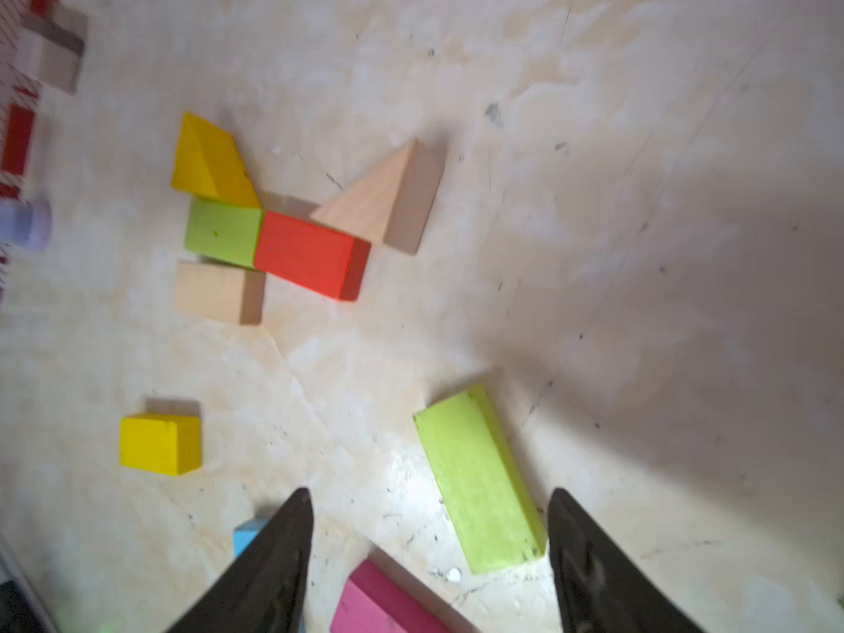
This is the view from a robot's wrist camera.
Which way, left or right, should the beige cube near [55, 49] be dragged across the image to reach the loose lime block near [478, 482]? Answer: Right.
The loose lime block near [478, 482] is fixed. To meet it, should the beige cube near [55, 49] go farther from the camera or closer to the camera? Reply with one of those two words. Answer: Closer.
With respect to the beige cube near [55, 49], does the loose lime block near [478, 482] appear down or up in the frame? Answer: Down.
